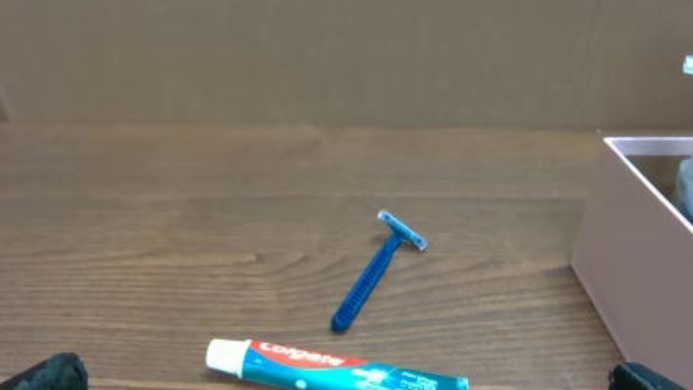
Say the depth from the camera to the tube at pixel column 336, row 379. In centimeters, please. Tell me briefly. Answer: It's 28 centimetres away.
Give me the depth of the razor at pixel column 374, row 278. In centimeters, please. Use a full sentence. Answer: The camera is 36 centimetres from the razor at pixel column 374, row 278.
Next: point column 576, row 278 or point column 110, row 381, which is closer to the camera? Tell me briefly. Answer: Point column 110, row 381 is nearer the lens.
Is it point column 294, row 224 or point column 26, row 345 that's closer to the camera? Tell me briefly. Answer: Closer: point column 26, row 345
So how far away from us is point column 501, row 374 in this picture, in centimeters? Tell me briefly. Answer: About 30 centimetres.
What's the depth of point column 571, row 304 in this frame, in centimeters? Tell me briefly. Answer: About 35 centimetres from the camera.
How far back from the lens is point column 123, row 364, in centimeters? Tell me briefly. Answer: It's 31 centimetres away.
